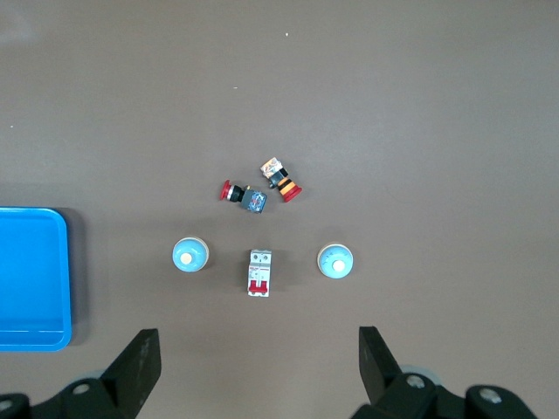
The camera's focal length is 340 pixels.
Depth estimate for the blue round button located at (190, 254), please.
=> 57.9 cm
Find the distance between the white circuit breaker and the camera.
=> 56.6 cm
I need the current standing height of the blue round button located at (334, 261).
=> 4.1 cm
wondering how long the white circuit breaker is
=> 7.8 cm
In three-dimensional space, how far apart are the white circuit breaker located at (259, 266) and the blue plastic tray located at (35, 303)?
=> 43.9 cm
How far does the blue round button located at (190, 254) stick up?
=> 4.7 cm
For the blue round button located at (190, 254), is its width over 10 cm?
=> No
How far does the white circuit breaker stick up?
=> 7.0 cm
